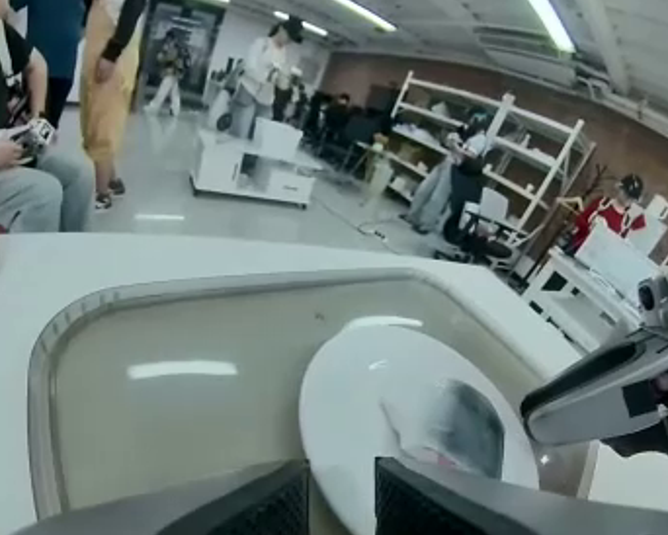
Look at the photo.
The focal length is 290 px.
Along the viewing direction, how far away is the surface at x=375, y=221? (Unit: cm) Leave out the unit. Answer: 321.6
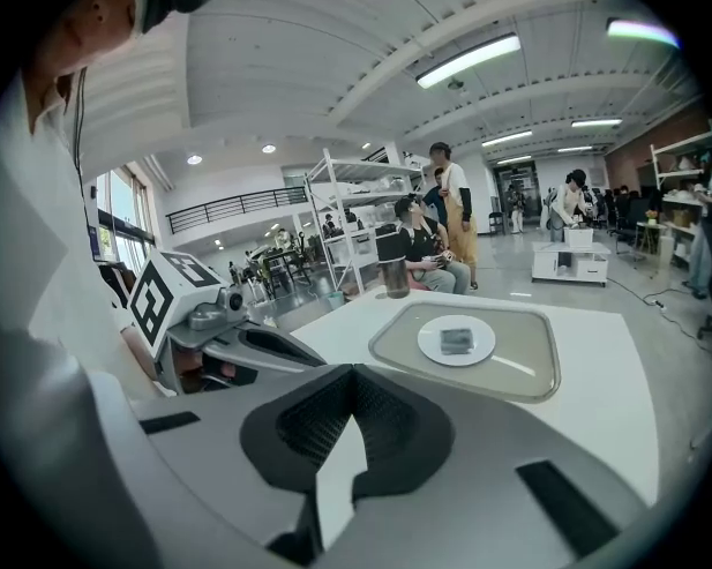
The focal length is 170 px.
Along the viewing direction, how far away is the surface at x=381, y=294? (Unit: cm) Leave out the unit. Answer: 69.5
